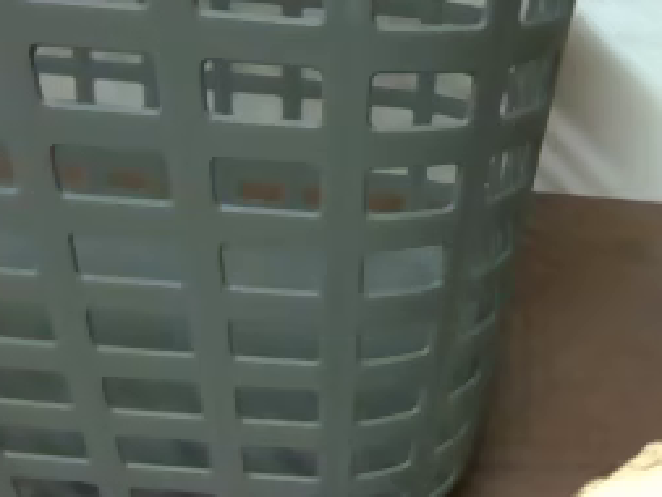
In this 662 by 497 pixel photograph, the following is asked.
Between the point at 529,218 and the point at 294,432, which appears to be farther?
the point at 529,218

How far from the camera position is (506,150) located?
215 mm

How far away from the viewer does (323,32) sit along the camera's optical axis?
194 millimetres

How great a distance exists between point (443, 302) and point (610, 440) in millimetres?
178

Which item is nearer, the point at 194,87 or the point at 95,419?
the point at 194,87

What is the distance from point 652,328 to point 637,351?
0.093 ft

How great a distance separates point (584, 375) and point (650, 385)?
33 millimetres

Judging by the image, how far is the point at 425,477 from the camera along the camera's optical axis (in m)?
0.279

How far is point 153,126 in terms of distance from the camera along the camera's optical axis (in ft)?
0.710

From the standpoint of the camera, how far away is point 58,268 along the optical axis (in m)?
0.245

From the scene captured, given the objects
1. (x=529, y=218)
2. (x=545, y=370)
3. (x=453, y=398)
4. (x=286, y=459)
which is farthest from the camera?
(x=529, y=218)

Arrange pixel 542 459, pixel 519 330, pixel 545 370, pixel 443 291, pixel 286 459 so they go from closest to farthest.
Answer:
pixel 443 291
pixel 286 459
pixel 542 459
pixel 545 370
pixel 519 330

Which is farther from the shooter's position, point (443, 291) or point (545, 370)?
point (545, 370)

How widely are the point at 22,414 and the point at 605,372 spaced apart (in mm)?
266

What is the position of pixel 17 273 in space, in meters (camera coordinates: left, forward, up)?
(0.083, 0.248, -0.007)

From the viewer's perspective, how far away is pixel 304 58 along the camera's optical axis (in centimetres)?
20.1

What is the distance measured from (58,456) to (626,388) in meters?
0.255

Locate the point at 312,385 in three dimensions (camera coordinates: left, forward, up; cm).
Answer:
(0.4, 25.7, -4.1)

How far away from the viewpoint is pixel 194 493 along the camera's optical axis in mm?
297

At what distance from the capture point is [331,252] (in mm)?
224

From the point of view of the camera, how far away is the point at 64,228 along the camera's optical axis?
0.771 ft

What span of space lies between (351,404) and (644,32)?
401 mm

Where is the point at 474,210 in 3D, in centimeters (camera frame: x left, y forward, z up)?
(-3.8, 21.9, 1.0)
